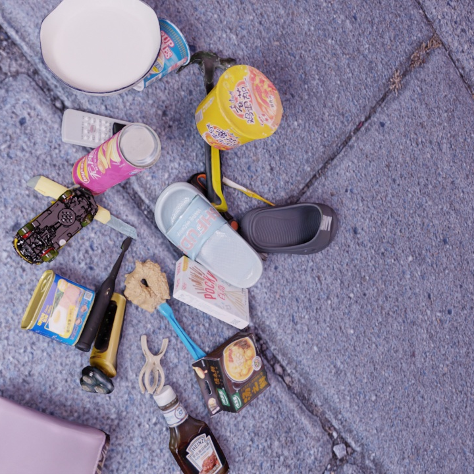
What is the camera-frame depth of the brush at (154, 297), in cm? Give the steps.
Edge pixels: (125, 280), (206, 354)
Physical size across the view: about 19.8 cm
Apparent size = sqrt((206 - 125)^2 + (354 - 280)^2) = 110 px
Focal length: about 600 px
Depth = focal length * physical size / apparent size = 600 * 19.8 / 110 = 108.0 cm
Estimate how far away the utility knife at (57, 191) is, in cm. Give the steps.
Edge pixels: (30, 179), (136, 232)
Physical size across the view: about 20.3 cm
Apparent size = sqrt((136 - 30)^2 + (232 - 179)^2) = 119 px
Depth = focal length * physical size / apparent size = 600 * 20.3 / 119 = 102.4 cm
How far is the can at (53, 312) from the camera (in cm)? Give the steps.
Edge pixels: (70, 280), (46, 336)
Physical size across the view: about 9.9 cm
Apparent size = sqrt((70 - 46)^2 + (336 - 280)^2) = 61 px
Depth = focal length * physical size / apparent size = 600 * 9.9 / 61 = 97.4 cm
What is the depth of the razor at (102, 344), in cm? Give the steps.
Edge pixels: (113, 292), (96, 392)
Physical size across the view: about 16.9 cm
Apparent size = sqrt((113 - 96)^2 + (392 - 292)^2) = 101 px
Depth = focal length * physical size / apparent size = 600 * 16.9 / 101 = 100.4 cm
